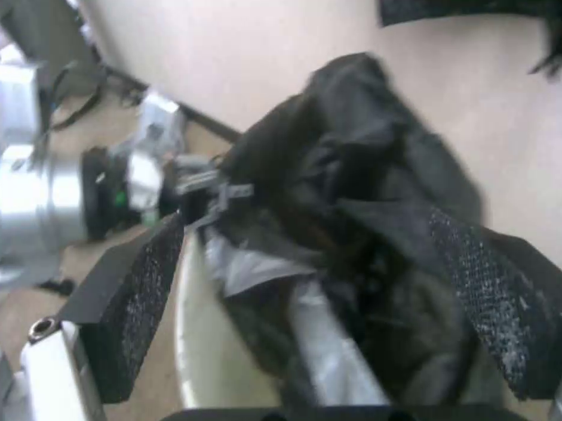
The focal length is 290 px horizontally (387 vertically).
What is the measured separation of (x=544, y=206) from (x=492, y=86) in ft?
0.573

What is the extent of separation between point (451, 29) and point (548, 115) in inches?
6.29

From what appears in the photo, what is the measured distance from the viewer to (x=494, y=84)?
1.404ft

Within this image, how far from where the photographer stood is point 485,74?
430 mm

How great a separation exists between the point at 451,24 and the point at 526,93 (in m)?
0.127

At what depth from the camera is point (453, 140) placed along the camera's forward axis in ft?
1.666

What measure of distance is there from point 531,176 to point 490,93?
0.122 m

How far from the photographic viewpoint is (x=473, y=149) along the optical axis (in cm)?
49.5

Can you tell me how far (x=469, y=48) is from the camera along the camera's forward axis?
1.396 feet

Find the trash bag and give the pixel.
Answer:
(362, 176)

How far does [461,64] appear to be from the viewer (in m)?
0.443

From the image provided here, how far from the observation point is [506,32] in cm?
39.0

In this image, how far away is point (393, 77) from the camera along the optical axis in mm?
525

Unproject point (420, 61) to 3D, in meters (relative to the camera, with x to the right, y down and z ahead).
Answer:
(0.232, -0.186, 0.480)

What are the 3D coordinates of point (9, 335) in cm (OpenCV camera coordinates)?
(-72.7, 25.2, 76.9)
